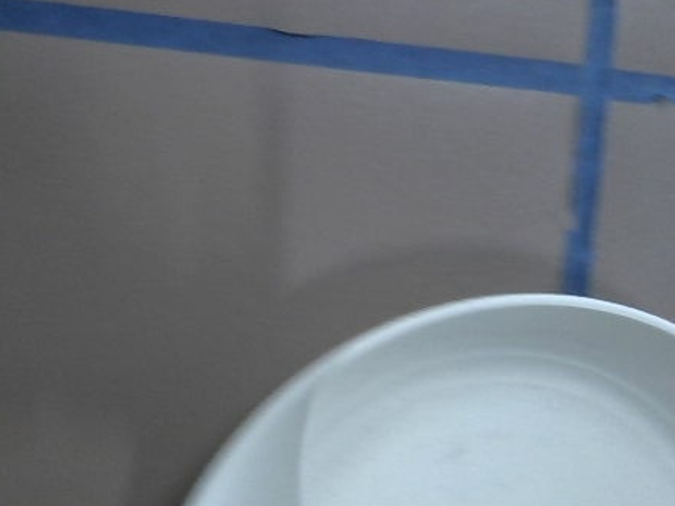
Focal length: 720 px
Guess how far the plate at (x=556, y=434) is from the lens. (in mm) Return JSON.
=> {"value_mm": 229}
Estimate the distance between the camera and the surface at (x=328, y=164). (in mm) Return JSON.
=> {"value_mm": 224}
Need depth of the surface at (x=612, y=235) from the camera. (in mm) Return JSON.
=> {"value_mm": 238}
